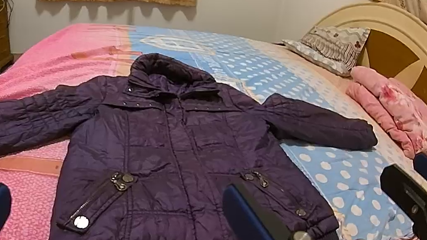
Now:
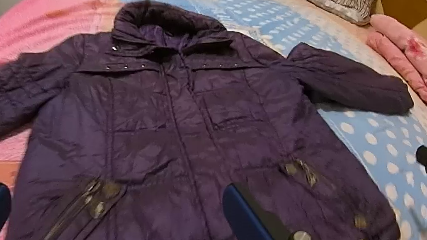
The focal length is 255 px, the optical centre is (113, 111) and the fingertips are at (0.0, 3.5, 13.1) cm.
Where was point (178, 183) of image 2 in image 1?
[171, 176]
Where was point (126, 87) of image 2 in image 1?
[137, 119]
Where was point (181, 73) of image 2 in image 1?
[177, 112]
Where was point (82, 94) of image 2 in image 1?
[108, 119]
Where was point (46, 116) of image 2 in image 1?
[82, 131]
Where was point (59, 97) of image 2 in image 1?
[92, 120]
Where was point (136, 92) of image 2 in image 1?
[144, 122]
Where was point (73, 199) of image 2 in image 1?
[103, 181]
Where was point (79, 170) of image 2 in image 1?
[106, 166]
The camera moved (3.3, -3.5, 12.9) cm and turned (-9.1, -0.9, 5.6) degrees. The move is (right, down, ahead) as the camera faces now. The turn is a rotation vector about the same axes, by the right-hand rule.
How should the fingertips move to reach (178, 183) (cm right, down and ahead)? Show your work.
Same point in image 1: (171, 176)
Lens distortion: small
Without the rotation = (171, 176) rotated by (9.1, 0.9, -5.6) degrees = (178, 128)
Disparity in y = 128 - 183 = -55 px
Pixels from centre = 128 - 111 = 17 px
Depth = (focal length · move down - pixels from centre · move ahead) / disparity = (255 · (-3.5) - 17 · 12.9) / (-55) = (-892.5 - 219.3) / (-55) = -1111.8 / (-55) = 20.2 cm
Right of the camera ≈ 5.4 cm
Down from the camera ≈ 6.0 cm
From the fingertips = (right, down, depth) - fingertips = (5.4, 6.0, 20.2) - (0.0, 3.5, 13.1) = (5.4, 2.5, 7.1) cm
Between the fingers? no
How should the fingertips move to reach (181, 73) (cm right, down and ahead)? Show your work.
Same point in image 1: (177, 112)
Lens distortion: small
Without the rotation = (177, 112) rotated by (9.1, 0.9, -5.6) degrees = (180, 65)
Disparity in y = 65 - 73 = -8 px, too small to triangulate
Estimated depth ≈ 35.9 cm
Right of the camera ≈ 9.8 cm
Down from the camera ≈ -5.5 cm
From the fingertips = (right, down, depth) - fingertips = (9.8, -5.5, 35.9) - (0.0, 3.5, 13.1) = (9.8, -9.0, 22.8) cm
Between the fingers? no
